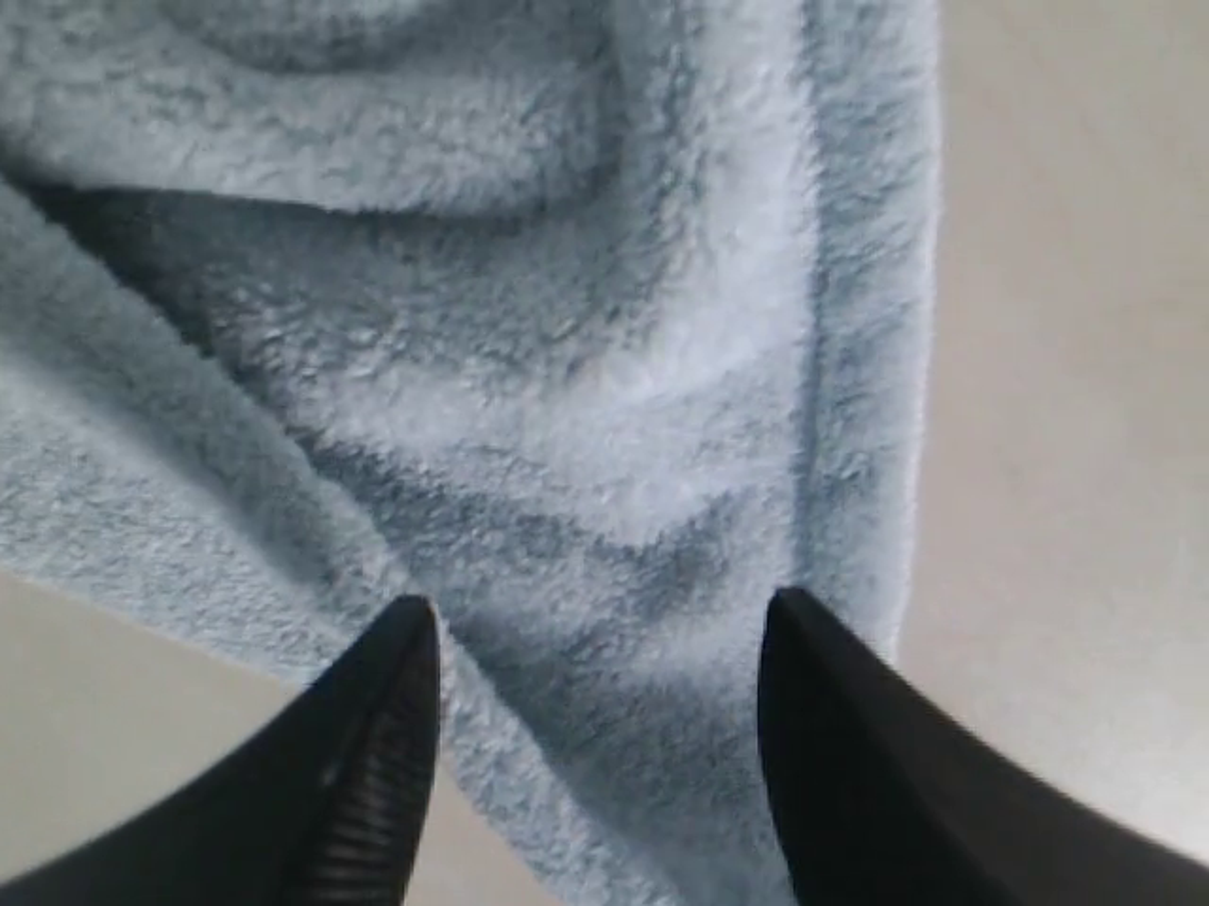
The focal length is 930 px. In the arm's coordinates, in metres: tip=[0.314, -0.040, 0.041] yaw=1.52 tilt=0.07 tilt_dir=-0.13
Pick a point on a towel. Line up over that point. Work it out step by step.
Towel: at (505, 310)
Spot straight below the gripper: (597, 497)
Error right in the picture ≈ -0.015 m
Error up in the picture ≈ 0.035 m
Picture right, in the arm's axes = (cos(yaw), sin(yaw)) = (cos(1.52), sin(1.52)) = (0.051, 0.999)
Picture up, in the arm's axes = (-sin(yaw), cos(yaw)) = (-0.999, 0.051)
Move = error right × picture right + error up × picture up = -0.015 × (0.051, 0.999) + 0.035 × (-0.999, 0.051) = (-0.036, -0.013) m
New position = tip + move = (0.314, -0.040) + (-0.036, -0.013) = (0.278, -0.053) m
Distance to move = √((-0.036)² + (-0.013)²) = 0.038 m
Already lined up (within 0.02 m)? 0.038 ≥ 0.02, so no
